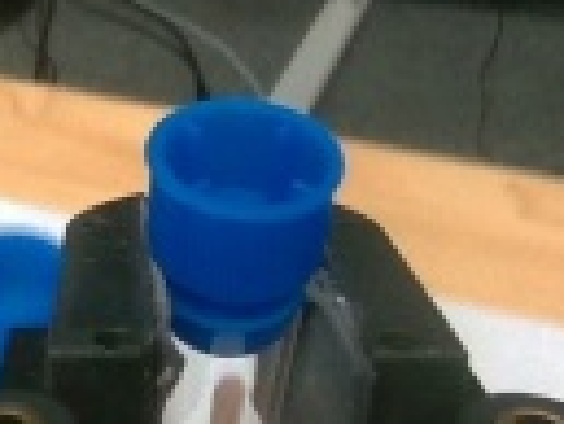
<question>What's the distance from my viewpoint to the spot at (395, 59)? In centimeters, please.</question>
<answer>Close to 162.4 cm.</answer>
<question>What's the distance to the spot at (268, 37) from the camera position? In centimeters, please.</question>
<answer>Approximately 167.3 cm.</answer>
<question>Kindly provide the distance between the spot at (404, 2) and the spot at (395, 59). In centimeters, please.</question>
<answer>That's roughly 19.7 cm.</answer>
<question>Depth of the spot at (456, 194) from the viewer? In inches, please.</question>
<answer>Depth: 14.4 in.</answer>
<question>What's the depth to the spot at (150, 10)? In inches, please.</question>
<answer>The spot at (150, 10) sits about 68.2 in away.</answer>
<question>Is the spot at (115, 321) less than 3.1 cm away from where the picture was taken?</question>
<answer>No.</answer>
